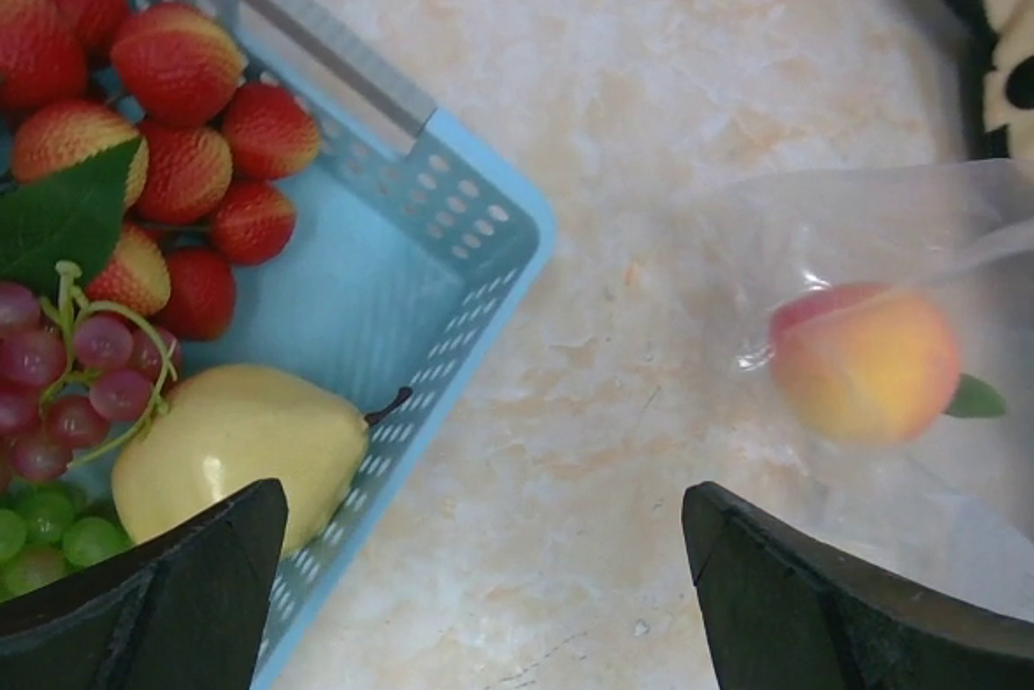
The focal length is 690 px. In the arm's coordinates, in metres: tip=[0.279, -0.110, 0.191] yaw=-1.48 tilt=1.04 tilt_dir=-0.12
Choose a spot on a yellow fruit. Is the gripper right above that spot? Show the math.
Yellow fruit: at (244, 424)
Going straight down, the gripper lands at: (399, 501)
Error right in the image ≈ -0.051 m
Error up in the image ≈ 0.025 m
Image right, in the arm's axes = (cos(yaw), sin(yaw)) = (cos(-1.48), sin(-1.48)) = (0.091, -0.996)
Image up, in the arm's axes = (-sin(yaw), cos(yaw)) = (0.996, 0.091)
Move = error right · image right + error up · image up = -0.051 · (0.091, -0.996) + 0.025 · (0.996, 0.091) = (0.020, 0.053) m
Target = tip + move = (0.279, -0.110) + (0.020, 0.053) = (0.299, -0.057) m
Distance to move = √(0.020² + 0.053²) = 0.057 m
Lined up (within 0.02 m)? 0.057 ≥ 0.02, so no
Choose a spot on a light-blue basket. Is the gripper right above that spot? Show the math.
Light-blue basket: at (423, 239)
Going straight down, the gripper lands at: (399, 501)
Error right in the image ≈ 0.023 m
Error up in the image ≈ 0.121 m
Image right, in the arm's axes = (cos(yaw), sin(yaw)) = (cos(-1.48), sin(-1.48)) = (0.091, -0.996)
Image up, in the arm's axes = (-sin(yaw), cos(yaw)) = (0.996, 0.091)
Move = error right · image right + error up · image up = 0.023 · (0.091, -0.996) + 0.121 · (0.996, 0.091) = (0.123, -0.012) m
Target = tip + move = (0.279, -0.110) + (0.123, -0.012) = (0.402, -0.122) m
Distance to move = √(0.123² + (-0.012)²) = 0.124 m
Lined up (within 0.02 m)? 0.124 ≥ 0.02, so no
